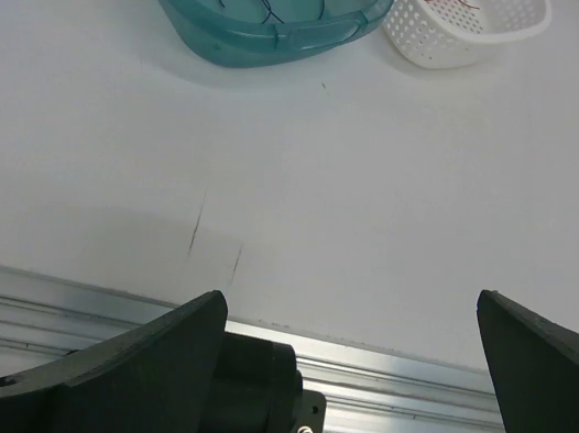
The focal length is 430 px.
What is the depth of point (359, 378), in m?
0.401
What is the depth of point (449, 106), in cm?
55.3
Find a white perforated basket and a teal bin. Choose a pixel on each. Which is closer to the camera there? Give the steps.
White perforated basket: at (422, 23), depth ≈ 47.6 cm
Teal bin: at (238, 21), depth ≈ 36.8 cm
Comparison: 36.8 < 47.6
Answer: teal bin
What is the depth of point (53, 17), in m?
0.401
